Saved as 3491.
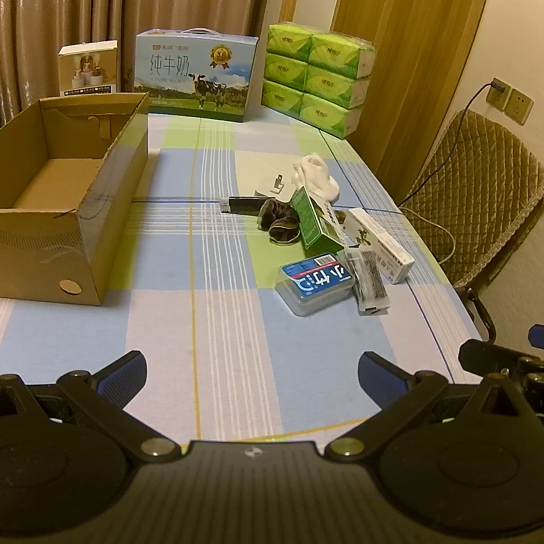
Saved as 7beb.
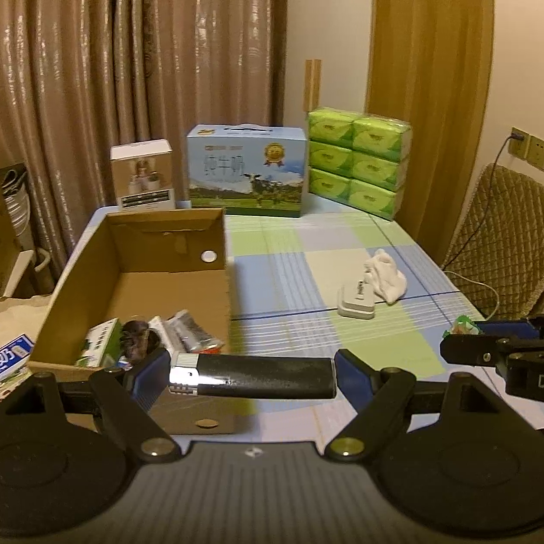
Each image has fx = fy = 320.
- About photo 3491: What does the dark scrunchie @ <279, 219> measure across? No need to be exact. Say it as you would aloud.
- Six centimetres
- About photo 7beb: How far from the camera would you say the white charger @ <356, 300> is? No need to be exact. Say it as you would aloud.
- Fifty-two centimetres
